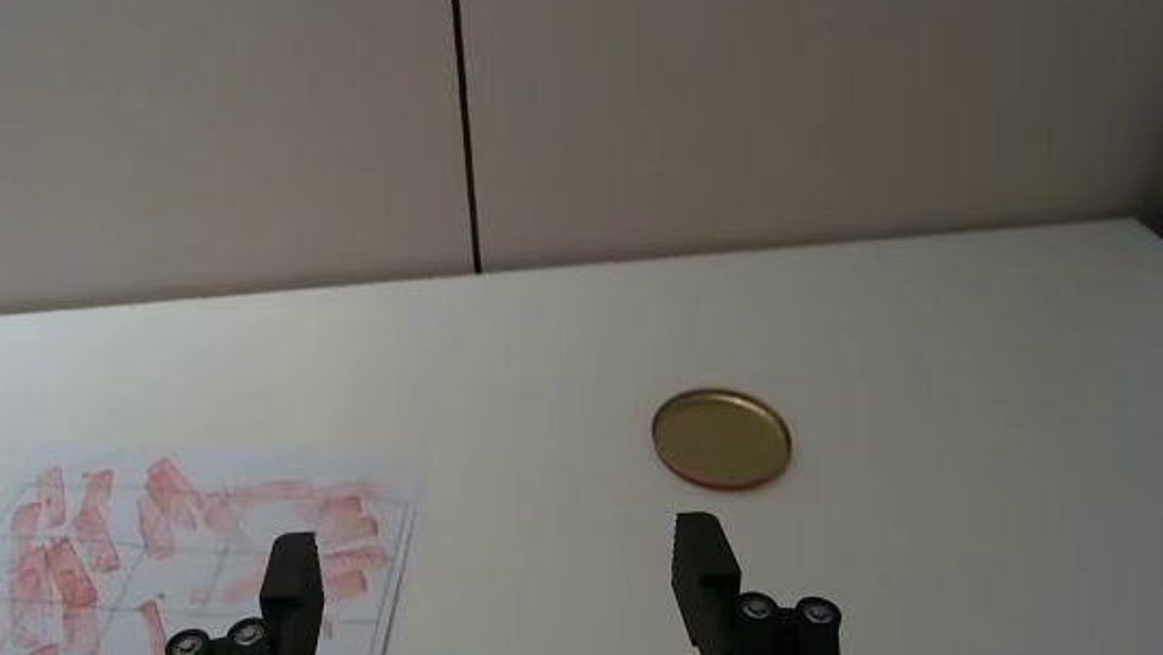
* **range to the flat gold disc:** 40 cm
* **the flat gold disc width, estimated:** 6 cm
